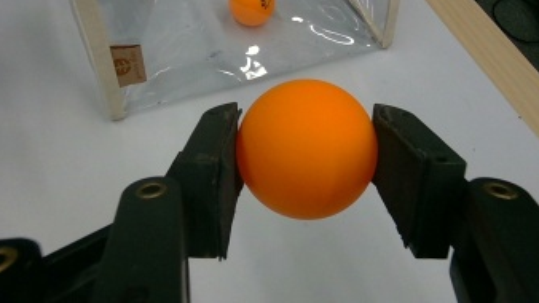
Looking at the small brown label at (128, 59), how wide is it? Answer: 0.02 meters
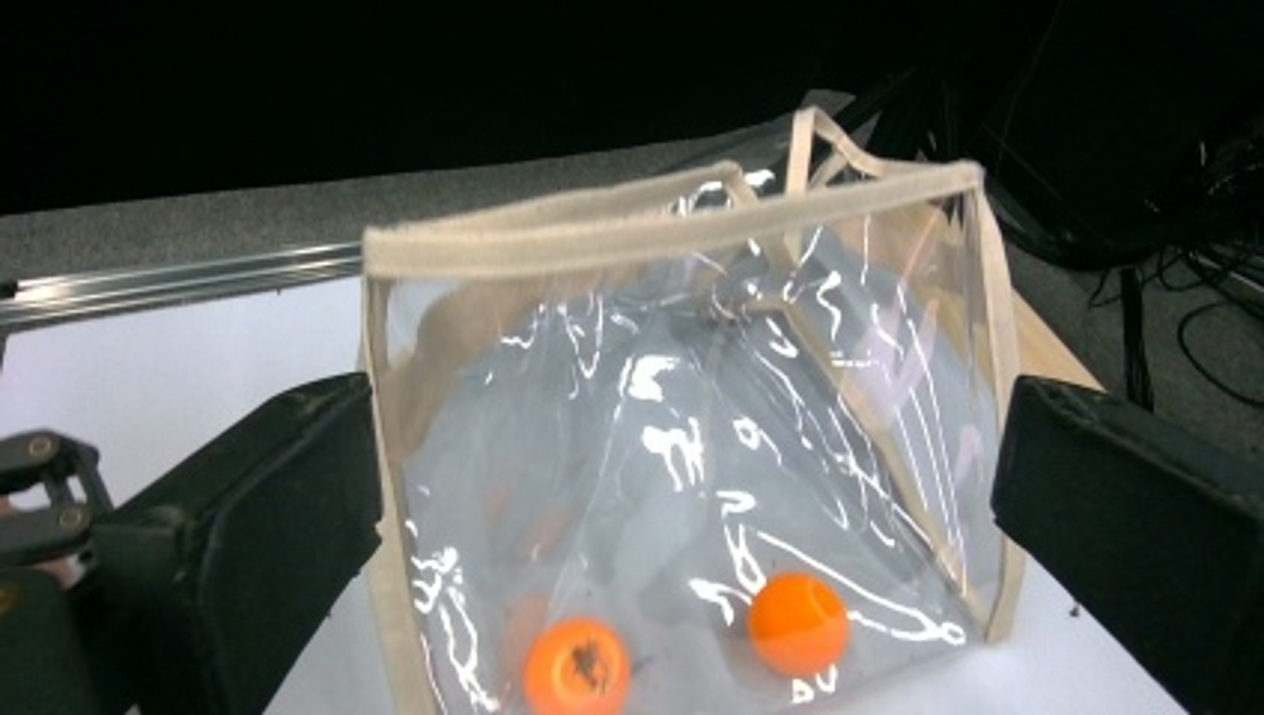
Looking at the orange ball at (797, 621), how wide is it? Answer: 0.04 meters
